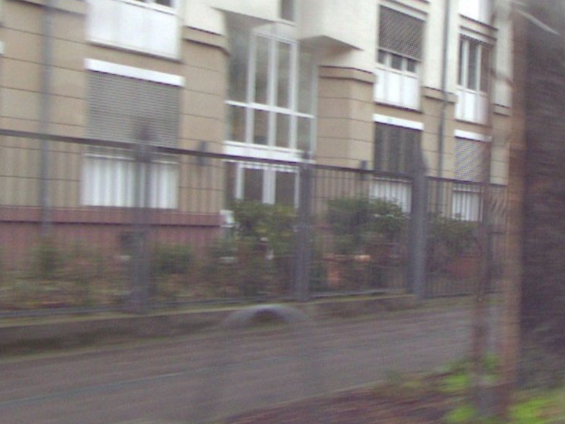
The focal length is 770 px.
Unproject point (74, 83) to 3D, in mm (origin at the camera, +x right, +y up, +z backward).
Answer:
(-3752, 2227, -14019)

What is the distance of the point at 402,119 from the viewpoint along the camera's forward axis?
20598 mm

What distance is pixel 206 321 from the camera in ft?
28.4

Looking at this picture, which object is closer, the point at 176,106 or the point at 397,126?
the point at 176,106

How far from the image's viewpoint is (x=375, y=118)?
1998 cm

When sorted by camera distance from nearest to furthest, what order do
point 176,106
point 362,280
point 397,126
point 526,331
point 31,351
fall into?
point 526,331
point 31,351
point 362,280
point 176,106
point 397,126

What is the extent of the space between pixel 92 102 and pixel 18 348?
313 inches

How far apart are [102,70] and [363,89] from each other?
738 centimetres

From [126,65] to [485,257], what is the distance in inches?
427

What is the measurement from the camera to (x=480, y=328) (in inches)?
208

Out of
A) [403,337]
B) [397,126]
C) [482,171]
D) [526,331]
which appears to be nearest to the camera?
[482,171]

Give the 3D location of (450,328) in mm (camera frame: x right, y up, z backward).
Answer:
(2099, -1392, -9425)

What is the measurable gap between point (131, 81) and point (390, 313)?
7.24 m

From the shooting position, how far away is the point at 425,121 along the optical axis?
21.2 meters

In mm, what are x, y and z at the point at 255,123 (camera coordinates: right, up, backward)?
(-689, 2231, -20246)

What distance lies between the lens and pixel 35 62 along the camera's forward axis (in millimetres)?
13513

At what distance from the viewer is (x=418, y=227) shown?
455 inches

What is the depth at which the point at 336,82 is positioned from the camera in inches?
755

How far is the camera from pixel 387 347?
7844 mm

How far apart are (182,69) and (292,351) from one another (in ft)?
30.2

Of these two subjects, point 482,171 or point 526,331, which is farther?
point 526,331

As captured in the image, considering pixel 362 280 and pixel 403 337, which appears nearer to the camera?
pixel 403 337

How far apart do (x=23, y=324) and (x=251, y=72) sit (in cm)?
1140
